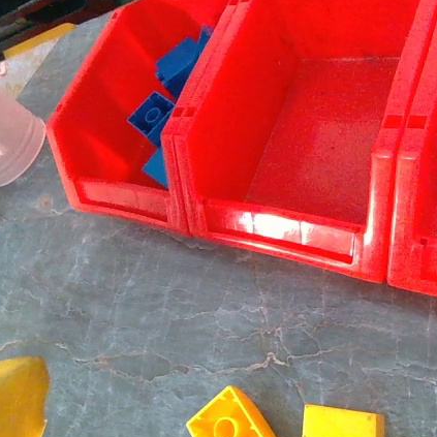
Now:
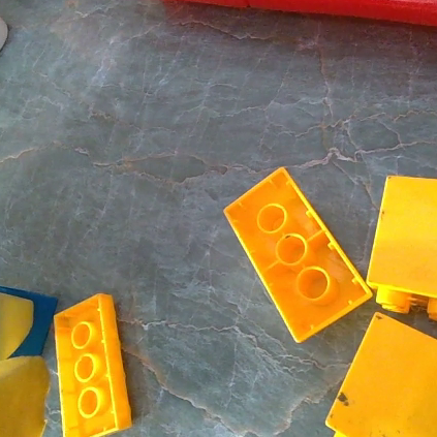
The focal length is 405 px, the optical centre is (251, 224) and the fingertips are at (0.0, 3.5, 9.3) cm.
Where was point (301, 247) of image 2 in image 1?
out of view
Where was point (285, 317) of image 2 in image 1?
out of view
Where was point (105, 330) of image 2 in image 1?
out of view
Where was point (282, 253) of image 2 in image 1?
out of view
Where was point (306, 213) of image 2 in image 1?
[250, 428]
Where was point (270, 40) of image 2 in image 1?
[214, 251]
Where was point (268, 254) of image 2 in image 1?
out of view
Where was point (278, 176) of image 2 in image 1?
[227, 393]
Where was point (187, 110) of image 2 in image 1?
[151, 311]
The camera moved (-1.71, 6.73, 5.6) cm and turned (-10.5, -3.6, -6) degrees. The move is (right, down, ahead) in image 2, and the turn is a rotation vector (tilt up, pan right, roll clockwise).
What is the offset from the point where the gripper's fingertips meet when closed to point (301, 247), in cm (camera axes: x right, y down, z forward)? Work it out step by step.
Match in image 1: out of view, so can't triangulate
Depth by eye ≈ 16.1 cm
Right of the camera = (x − centre x) × depth / focal length = (301 − 251) × 16.1 / 405 = 2.0 cm
Down from the camera = (y − centre y) × depth / focal length = (247 − 224) × 16.1 / 405 = 0.9 cm
From the fingertips = (right, down, depth) − fingertips = (2.0, 0.9, 16.1) − (0.0, 3.5, 9.3) = (2.0, -2.6, 6.8) cm
Would closing now pinch that exact spot? no
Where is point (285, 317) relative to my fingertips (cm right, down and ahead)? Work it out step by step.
Match in image 1: out of view, so can't triangulate
Depth by eye ≈ 14.7 cm
Right of the camera = (x − centre x) × depth / focal length = (285 − 251) × 14.7 / 405 = 1.2 cm
Down from the camera = (y − centre y) × depth / focal length = (317 − 224) × 14.7 / 405 = 3.4 cm
From the fingertips = (right, down, depth) − fingertips = (1.2, 3.4, 14.7) − (0.0, 3.5, 9.3) = (1.2, -0.1, 5.4) cm
Would closing now pinch that exact spot? no
